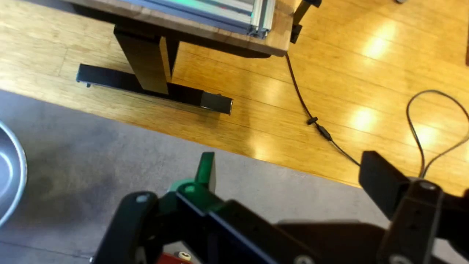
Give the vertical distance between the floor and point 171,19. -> Its height is 3.7 centimetres.
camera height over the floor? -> It's 47.8 centimetres up.
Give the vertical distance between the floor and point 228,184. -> It's 0.0 centimetres up.
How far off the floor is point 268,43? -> Its height is 3.9 centimetres.
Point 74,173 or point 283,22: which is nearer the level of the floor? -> Point 74,173 is lower.
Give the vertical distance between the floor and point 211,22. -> It's 4.6 centimetres up.
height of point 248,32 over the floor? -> Its height is 4.9 centimetres.
